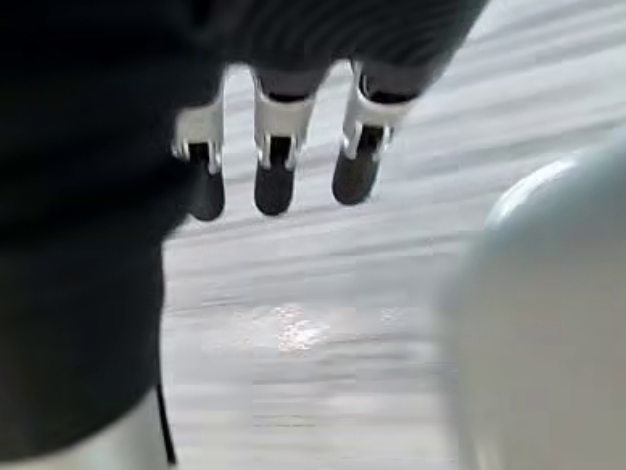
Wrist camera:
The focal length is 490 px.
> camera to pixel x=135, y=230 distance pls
57 mm
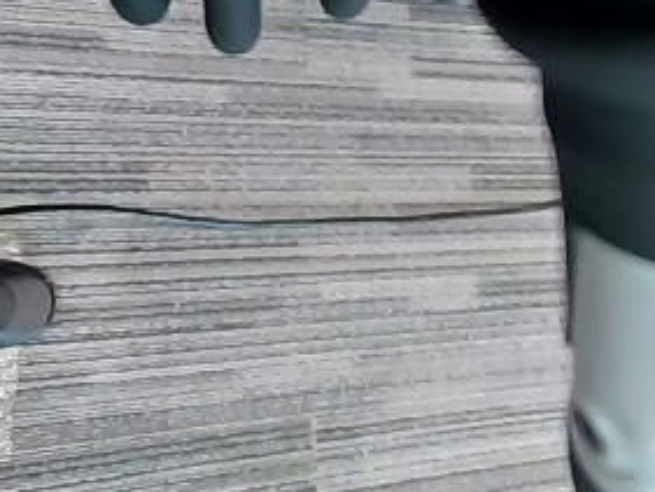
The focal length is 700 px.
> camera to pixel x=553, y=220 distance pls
779 mm
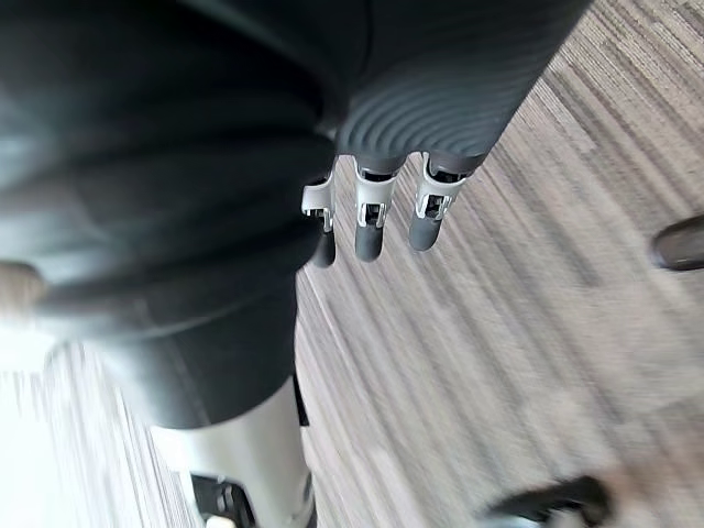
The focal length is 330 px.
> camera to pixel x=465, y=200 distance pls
593 mm
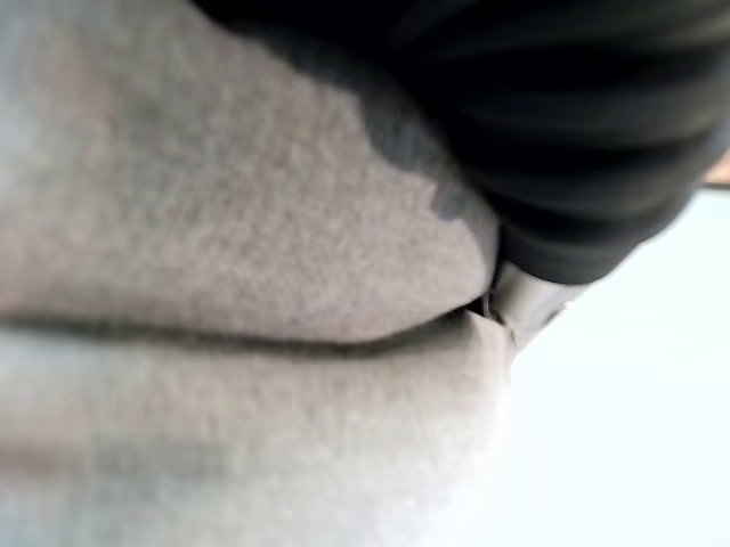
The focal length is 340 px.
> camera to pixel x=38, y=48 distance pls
51 mm
